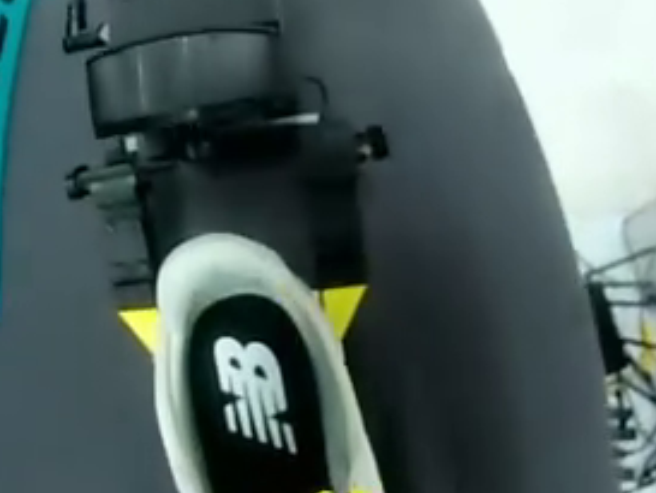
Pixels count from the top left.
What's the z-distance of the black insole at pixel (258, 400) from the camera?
0.229 m.

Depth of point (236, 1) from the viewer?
0.171 m.

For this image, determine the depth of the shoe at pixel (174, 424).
0.193 m.

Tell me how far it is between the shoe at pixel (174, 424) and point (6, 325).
0.163 m.

